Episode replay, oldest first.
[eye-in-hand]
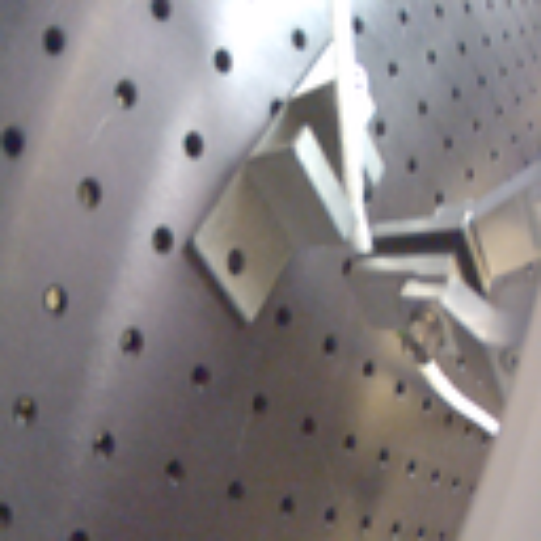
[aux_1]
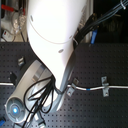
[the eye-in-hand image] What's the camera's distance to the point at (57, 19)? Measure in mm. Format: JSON {"value_mm": 109}
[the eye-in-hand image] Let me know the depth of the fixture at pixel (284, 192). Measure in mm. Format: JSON {"value_mm": 139}
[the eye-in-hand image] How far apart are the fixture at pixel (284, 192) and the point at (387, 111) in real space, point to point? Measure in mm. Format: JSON {"value_mm": 77}
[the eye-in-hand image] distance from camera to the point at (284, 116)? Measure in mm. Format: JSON {"value_mm": 151}
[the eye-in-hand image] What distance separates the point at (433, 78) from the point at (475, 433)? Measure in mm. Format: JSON {"value_mm": 159}
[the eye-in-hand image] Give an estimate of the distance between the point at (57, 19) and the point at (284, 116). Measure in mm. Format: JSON {"value_mm": 79}
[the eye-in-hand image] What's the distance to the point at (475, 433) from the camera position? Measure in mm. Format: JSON {"value_mm": 247}
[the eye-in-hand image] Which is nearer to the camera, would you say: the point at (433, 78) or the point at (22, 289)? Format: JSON {"value": "point at (22, 289)"}
